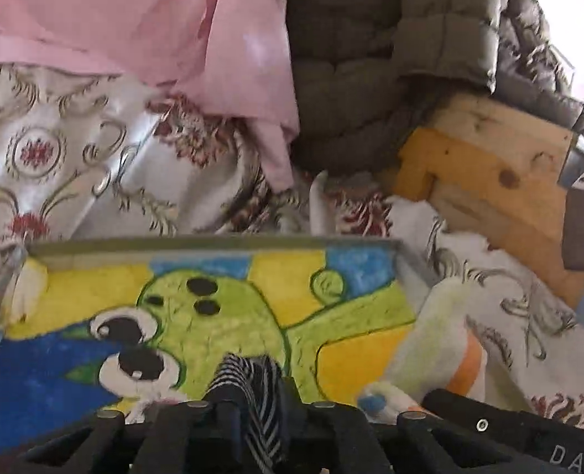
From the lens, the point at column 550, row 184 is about 40.1 cm away.
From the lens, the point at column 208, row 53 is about 53.5 cm away.
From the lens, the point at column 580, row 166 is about 38.9 cm away.
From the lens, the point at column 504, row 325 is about 30.2 cm away.
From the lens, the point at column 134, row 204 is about 37.5 cm away.
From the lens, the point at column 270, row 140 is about 54.2 cm away.
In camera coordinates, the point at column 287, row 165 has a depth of 53.9 cm.
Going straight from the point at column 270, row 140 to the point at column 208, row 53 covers 15.8 cm.
